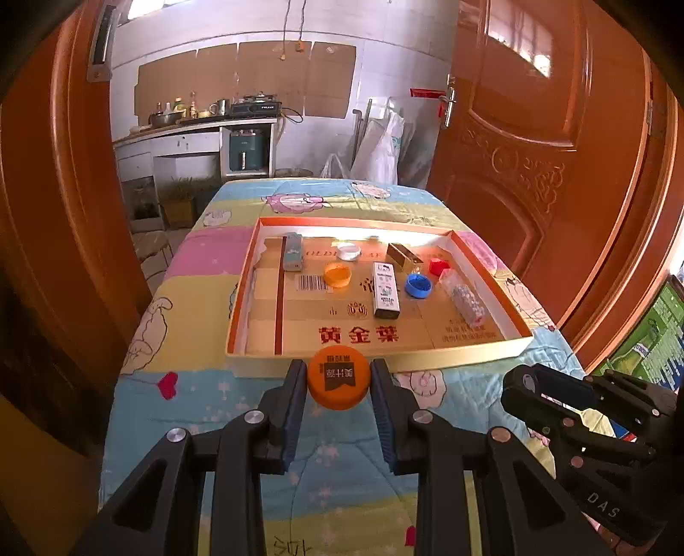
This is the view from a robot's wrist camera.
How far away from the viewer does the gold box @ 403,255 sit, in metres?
About 0.325 metres from the camera.
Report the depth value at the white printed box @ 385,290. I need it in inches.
The camera is 10.8 inches from the white printed box @ 385,290.
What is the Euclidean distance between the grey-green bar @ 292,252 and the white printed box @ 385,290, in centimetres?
Somewhere around 11.9 centimetres.
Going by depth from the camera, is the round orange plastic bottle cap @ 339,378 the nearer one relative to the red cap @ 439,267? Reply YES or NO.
YES.
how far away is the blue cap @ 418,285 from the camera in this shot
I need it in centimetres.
29.7 centimetres or so.
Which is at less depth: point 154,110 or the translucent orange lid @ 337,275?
It looks like the translucent orange lid @ 337,275 is nearer.
